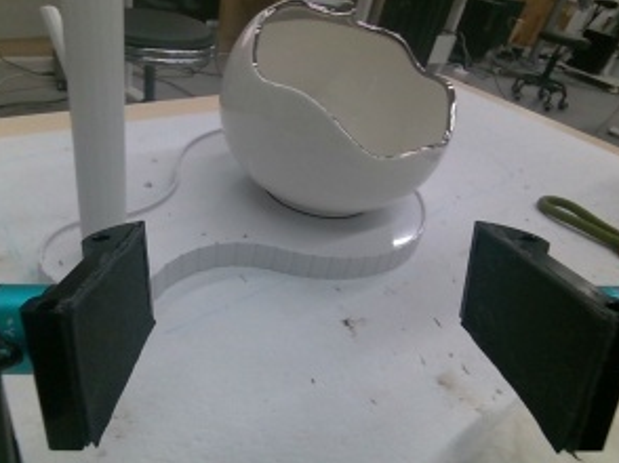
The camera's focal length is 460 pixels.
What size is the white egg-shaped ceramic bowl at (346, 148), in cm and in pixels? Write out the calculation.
Real size ≈ 12.6 cm
Opposite edges: (229, 58), (433, 169)
Size in the image = √((433 − 229)² + (169 − 58)²) = 232 px
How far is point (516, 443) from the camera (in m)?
0.19
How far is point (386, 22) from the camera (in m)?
2.45
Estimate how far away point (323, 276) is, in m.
0.25
